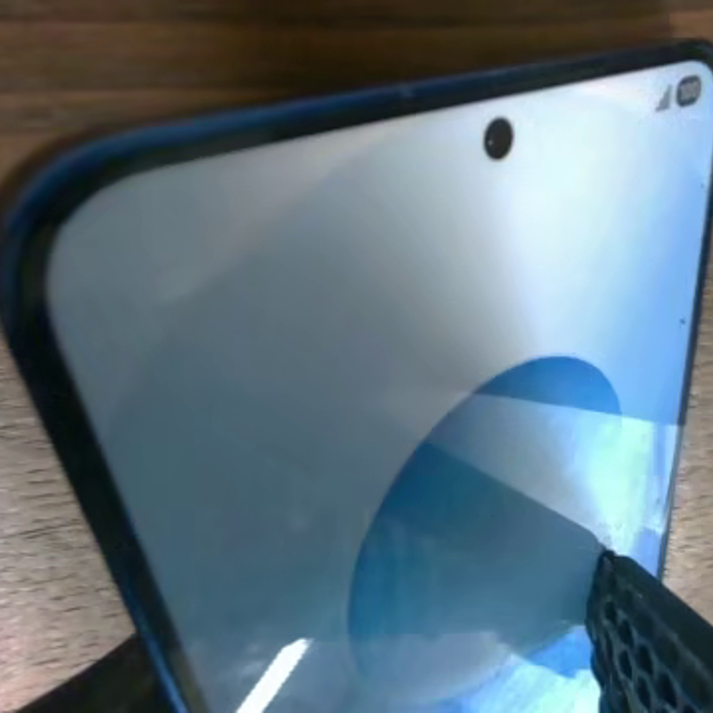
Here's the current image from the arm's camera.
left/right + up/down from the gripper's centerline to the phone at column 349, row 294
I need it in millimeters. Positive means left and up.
9, 50
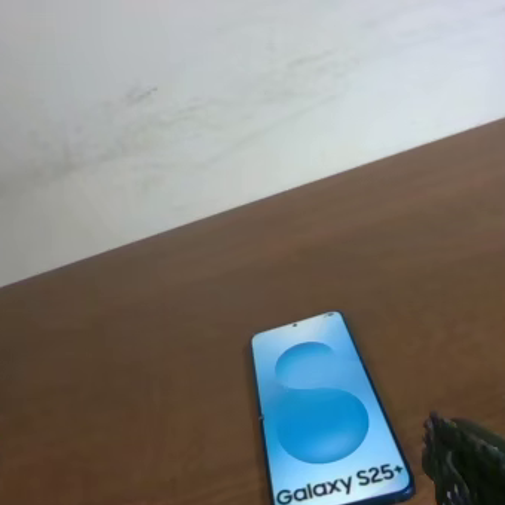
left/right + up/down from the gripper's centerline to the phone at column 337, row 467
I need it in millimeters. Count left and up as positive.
-67, -145
